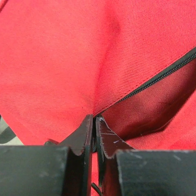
Operator: From the camera's point of view, is the black zip at 173,67 more than 8.2 cm away?
Robot: yes
Operator: Is the spot at 152,40 less than 9 cm out from the lens?
Robot: no
Operator: The spot at 159,145 and the spot at 38,36: which one is nearer to the camera?
Robot: spot at 159,145
